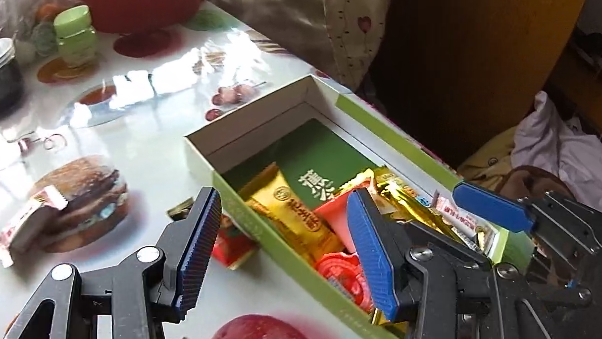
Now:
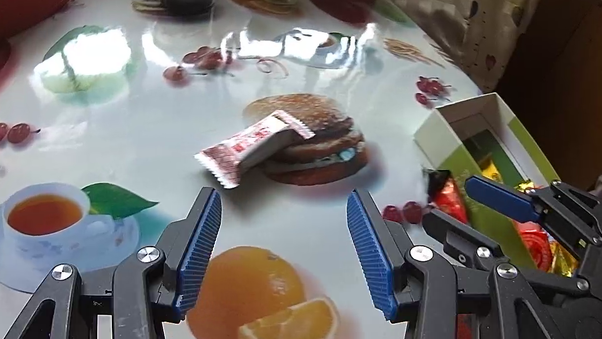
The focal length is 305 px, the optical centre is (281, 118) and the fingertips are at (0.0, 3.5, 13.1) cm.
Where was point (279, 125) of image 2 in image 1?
[37, 205]
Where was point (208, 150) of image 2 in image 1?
out of view
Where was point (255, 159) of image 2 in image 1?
[23, 239]
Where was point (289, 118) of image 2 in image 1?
[50, 193]
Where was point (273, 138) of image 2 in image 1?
[30, 218]
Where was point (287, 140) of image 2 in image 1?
[47, 215]
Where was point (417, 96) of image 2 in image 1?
[209, 114]
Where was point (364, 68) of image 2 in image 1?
[150, 104]
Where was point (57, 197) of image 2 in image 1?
out of view
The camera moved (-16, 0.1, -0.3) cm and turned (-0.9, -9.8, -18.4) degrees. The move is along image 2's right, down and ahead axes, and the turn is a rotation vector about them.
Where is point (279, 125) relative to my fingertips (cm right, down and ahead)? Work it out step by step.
In image 1: (37, 205)
Lens distortion: too large to triangulate
Depth by eye ~ 19.7 cm
Right of the camera = (x - centre x) * depth / focal length = (279 - 281) * 19.7 / 305 = -0.1 cm
Down from the camera = (y - centre y) * depth / focal length = (125 - 118) * 19.7 / 305 = 0.5 cm
Offset = (right, down, depth) - fingertips = (-0.1, 0.5, 19.7) - (0.0, 3.5, 13.1) = (-0.1, -3.0, 6.6) cm
Would closing now pinch that exact spot? no
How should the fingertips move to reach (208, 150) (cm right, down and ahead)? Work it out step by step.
In image 1: out of view, so can't triangulate
Depth by eye ~ 18.1 cm
Right of the camera = (x - centre x) * depth / focal length = (208 - 281) * 18.1 / 305 = -4.3 cm
Down from the camera = (y - centre y) * depth / focal length = (150 - 118) * 18.1 / 305 = 1.9 cm
Offset = (right, down, depth) - fingertips = (-4.3, 1.9, 18.1) - (0.0, 3.5, 13.1) = (-4.3, -1.6, 5.0) cm
Would closing now pinch that exact spot? no
